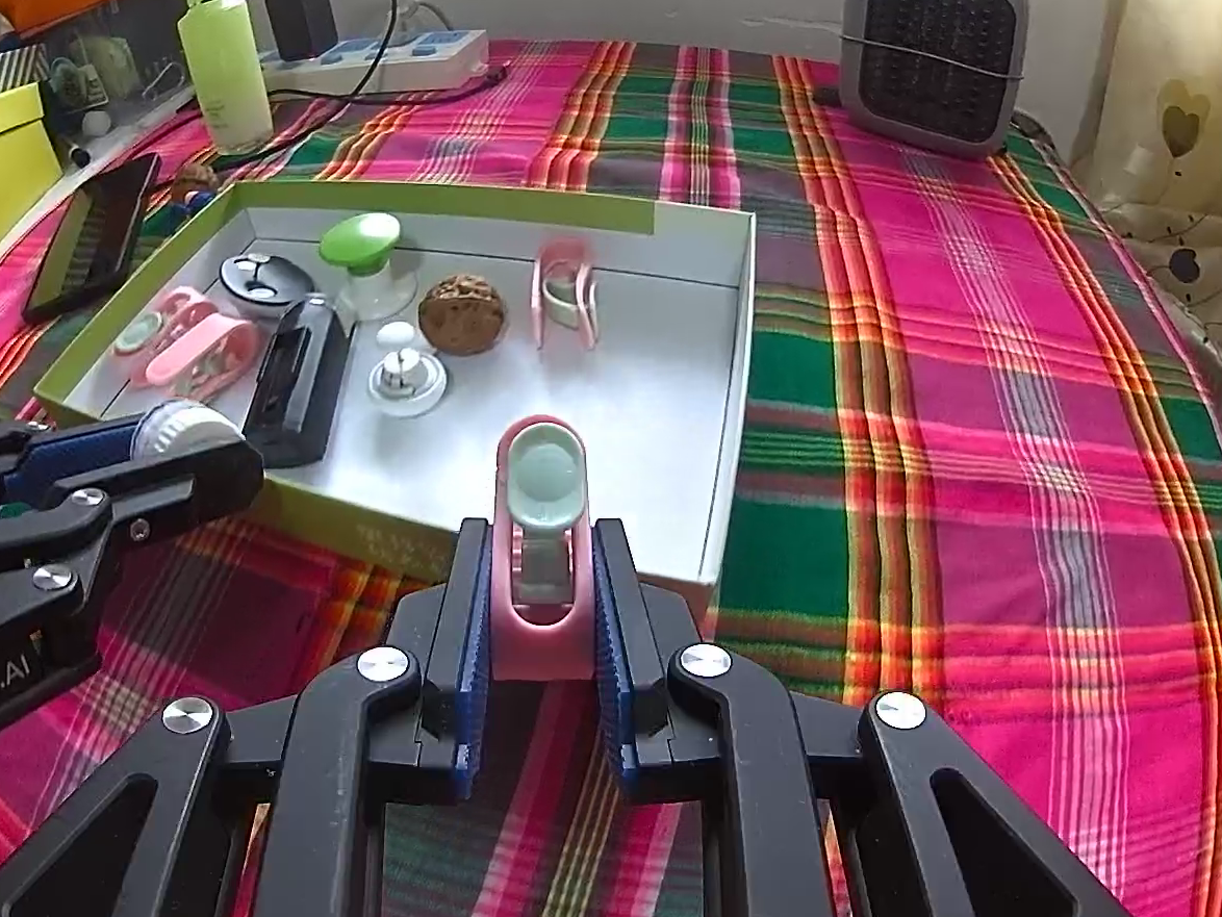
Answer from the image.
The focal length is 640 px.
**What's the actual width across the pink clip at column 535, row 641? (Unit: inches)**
around 0.7in

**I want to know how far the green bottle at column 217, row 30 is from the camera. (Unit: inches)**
around 13.2in

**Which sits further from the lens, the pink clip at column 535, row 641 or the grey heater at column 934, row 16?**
the grey heater

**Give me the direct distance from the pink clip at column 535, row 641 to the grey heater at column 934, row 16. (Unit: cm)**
around 38.0cm

